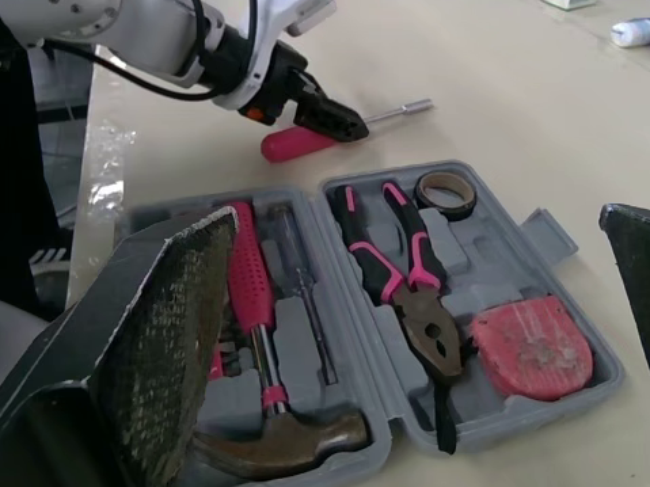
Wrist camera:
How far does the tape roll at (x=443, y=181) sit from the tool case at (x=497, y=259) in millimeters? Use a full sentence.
Measured point to point, the tool case at (x=497, y=259) and the tape roll at (x=443, y=181) are 79 mm apart.
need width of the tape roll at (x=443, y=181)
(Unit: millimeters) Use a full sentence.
The tape roll at (x=443, y=181) has a width of 44 mm.
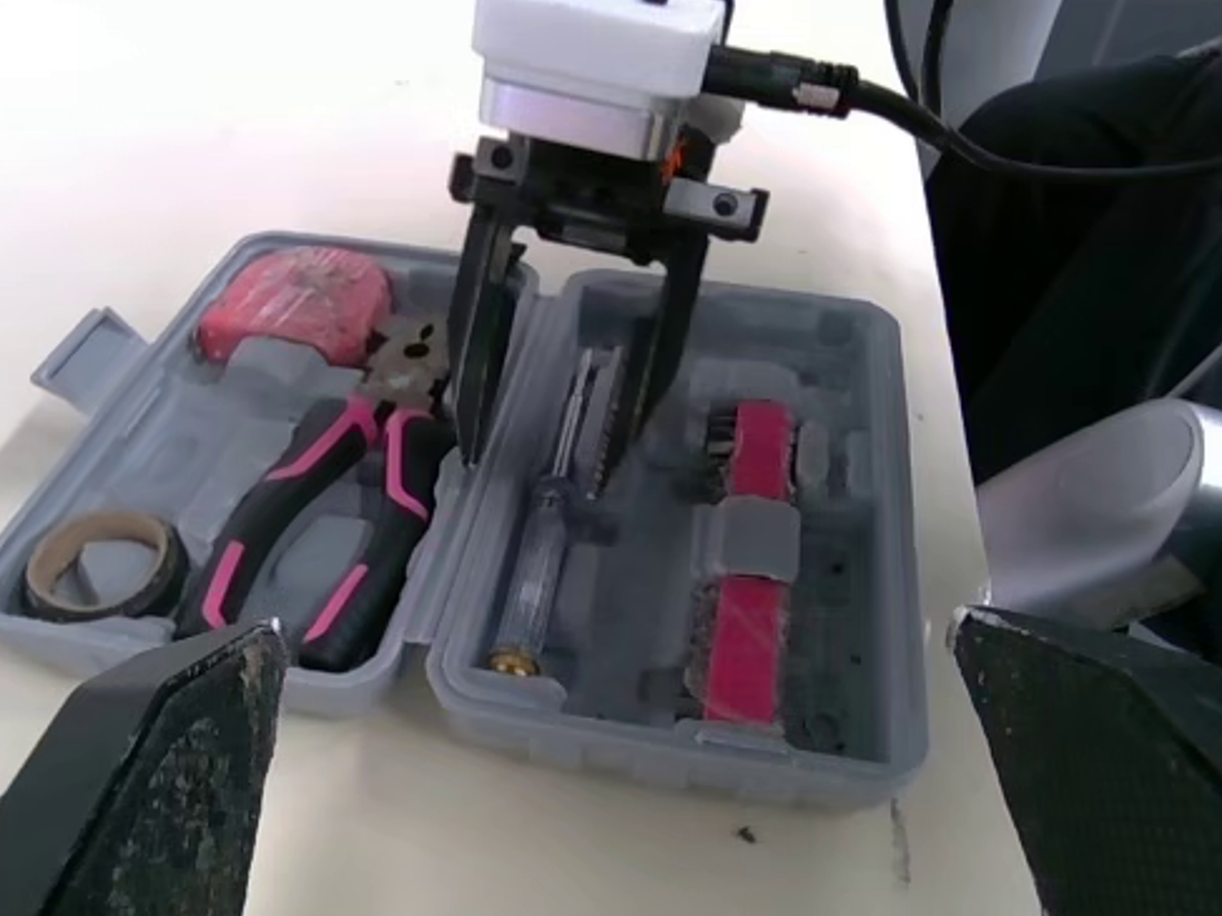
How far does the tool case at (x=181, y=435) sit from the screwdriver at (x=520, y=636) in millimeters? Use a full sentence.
Measured point to point, the screwdriver at (x=520, y=636) and the tool case at (x=181, y=435) are 131 mm apart.
